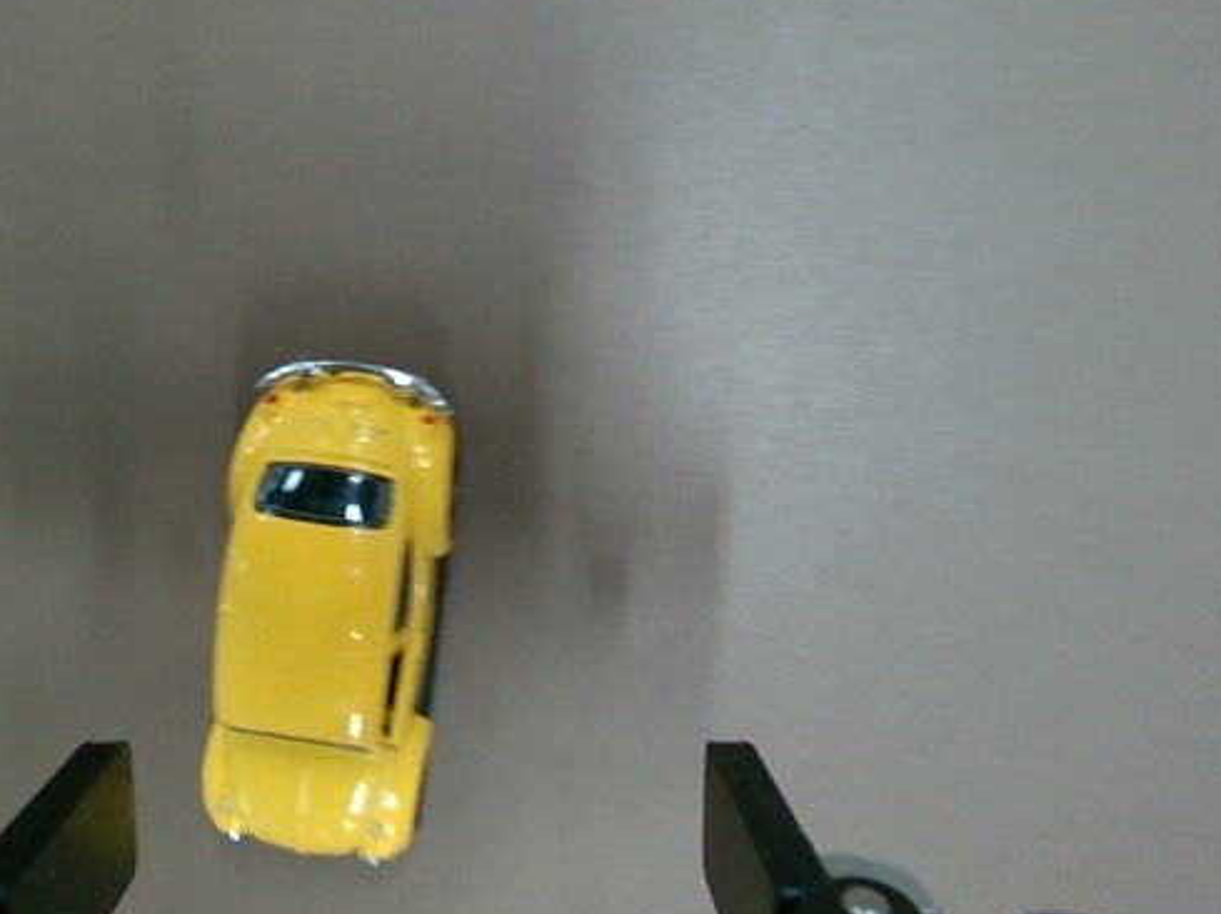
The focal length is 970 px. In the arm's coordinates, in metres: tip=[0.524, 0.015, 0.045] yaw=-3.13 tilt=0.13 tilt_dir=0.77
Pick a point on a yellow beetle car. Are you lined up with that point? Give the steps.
Yellow beetle car: pixel (338, 548)
Where the gripper would land: (458, 630)
Error right in the picture ≈ -0.018 m
Error up in the picture ≈ 0.031 m
Picture right, in the arm's axes = (cos(yaw), sin(yaw)) = (cos(-3.13), sin(-3.13)) = (-1.000, -0.012)
Picture up, in the arm's axes = (-sin(yaw), cos(yaw)) = (0.012, -1.000)
Move = error right × picture right + error up × picture up = -0.018 × (-1.000, -0.012) + 0.031 × (0.012, -1.000) = (0.018, -0.031) m
New position = tip + move = (0.524, 0.015) + (0.018, -0.031) = (0.542, -0.016) m
Distance to move = √(0.018² + (-0.031)²) = 0.036 m
Lined up (within 0.02 m)? 0.036 ≥ 0.02, so no
